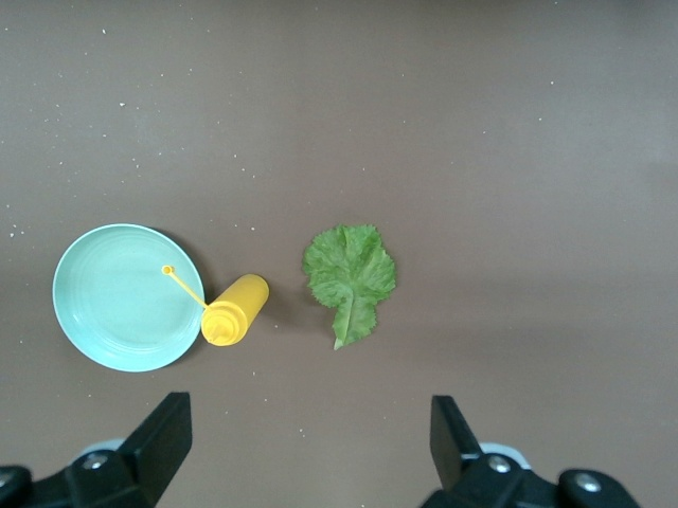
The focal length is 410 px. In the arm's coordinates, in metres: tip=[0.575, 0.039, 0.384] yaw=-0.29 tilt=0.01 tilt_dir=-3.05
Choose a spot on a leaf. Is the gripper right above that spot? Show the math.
Leaf: at (350, 275)
Going straight down, the gripper lands at: (334, 266)
Offset right in the image: about 0.020 m
Offset up in the image: about -0.012 m
Image right, in the arm's axes = (cos(yaw), sin(yaw)) = (cos(-0.29), sin(-0.29)) = (0.958, -0.286)
Image up, in the arm's axes = (-sin(yaw), cos(yaw)) = (0.286, 0.958)
Move = offset right * image right + offset up * image up = 0.020 * (0.958, -0.286) + (-0.012) * (0.286, 0.958) = (0.016, -0.017) m
New position = tip + move = (0.575, 0.039) + (0.016, -0.017) = (0.591, 0.022) m
Length of the move = sqrt(0.016^2 + (-0.017)^2) = 0.023 m
Lined up (within 0.02 m)? 0.023 >= 0.02, so no
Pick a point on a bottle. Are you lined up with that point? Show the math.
Bottle: at (236, 309)
Going straight down, the gripper lands at: (334, 266)
Offset right in the image: about -0.096 m
Offset up in the image: about -0.024 m
Image right, in the arm's axes = (cos(yaw), sin(yaw)) = (cos(-0.29), sin(-0.29)) = (0.958, -0.286)
Image up, in the arm's axes = (-sin(yaw), cos(yaw)) = (0.286, 0.958)
Move = offset right * image right + offset up * image up = -0.096 * (0.958, -0.286) + (-0.024) * (0.286, 0.958) = (-0.099, 0.004) m
New position = tip + move = (0.575, 0.039) + (-0.099, 0.004) = (0.476, 0.043) m
Length of the move = sqrt((-0.099)^2 + 0.004^2) = 0.099 m
Lined up (within 0.02 m)? 0.099 >= 0.02, so no
